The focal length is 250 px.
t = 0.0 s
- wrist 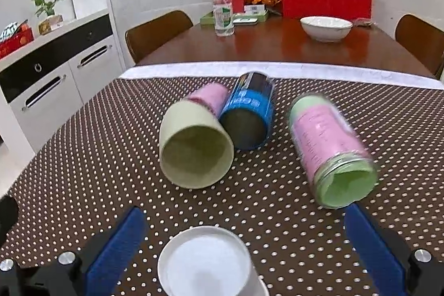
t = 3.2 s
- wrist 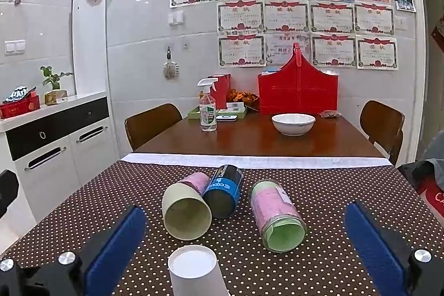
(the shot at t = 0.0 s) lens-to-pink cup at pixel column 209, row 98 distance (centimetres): 32.9
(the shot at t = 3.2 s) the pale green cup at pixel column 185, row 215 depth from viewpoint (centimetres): 41.6
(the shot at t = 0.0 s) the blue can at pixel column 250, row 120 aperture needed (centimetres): 6.6
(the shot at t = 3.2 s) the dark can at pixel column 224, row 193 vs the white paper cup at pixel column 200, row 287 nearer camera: white paper cup
